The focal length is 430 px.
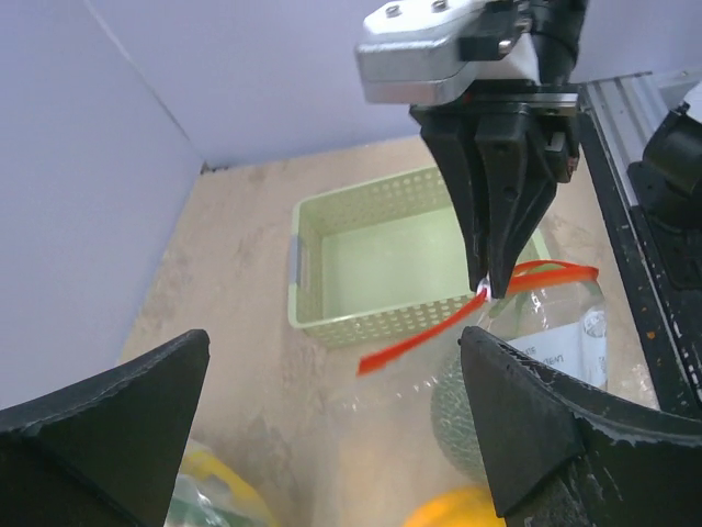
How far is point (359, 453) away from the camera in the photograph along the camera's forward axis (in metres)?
0.468

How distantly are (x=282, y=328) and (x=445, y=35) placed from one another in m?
0.495

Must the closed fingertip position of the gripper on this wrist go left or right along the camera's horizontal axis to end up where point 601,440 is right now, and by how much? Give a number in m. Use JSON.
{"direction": "right", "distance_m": 0.047}

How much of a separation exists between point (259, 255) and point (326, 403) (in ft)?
0.926

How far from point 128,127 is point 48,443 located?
78.9 centimetres

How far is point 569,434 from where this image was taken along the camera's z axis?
2.99 inches

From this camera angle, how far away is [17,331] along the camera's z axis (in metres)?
0.526

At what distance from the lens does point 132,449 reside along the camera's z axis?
9.6 centimetres

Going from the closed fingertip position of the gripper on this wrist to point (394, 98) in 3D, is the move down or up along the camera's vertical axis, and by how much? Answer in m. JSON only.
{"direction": "up", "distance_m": 0.093}

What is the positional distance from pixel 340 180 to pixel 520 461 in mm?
675

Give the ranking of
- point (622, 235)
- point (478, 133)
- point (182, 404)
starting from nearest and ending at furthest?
point (182, 404)
point (478, 133)
point (622, 235)

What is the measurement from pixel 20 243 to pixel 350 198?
0.433 m

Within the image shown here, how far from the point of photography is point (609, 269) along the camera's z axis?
50.9 centimetres

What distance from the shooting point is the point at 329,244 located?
65.5 cm

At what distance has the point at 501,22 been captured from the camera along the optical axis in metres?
0.152

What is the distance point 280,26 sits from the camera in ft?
2.176

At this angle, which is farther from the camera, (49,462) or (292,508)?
(292,508)

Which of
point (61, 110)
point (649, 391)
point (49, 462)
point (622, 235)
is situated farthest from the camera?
point (61, 110)

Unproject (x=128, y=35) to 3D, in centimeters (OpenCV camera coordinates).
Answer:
(-38.2, -38.8, 70.7)

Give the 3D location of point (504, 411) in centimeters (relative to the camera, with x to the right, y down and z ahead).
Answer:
(3.8, 3.7, 10.8)

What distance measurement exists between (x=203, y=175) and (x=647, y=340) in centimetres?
80.0

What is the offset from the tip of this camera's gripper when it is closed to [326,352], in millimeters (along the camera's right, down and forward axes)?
(-31, 86, 404)

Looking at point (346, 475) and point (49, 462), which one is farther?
point (346, 475)

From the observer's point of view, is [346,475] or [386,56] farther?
[346,475]

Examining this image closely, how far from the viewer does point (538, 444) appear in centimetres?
8.9

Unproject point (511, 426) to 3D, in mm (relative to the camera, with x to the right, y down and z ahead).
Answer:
(38, 39, 103)

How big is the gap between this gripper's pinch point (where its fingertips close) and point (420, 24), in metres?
0.115
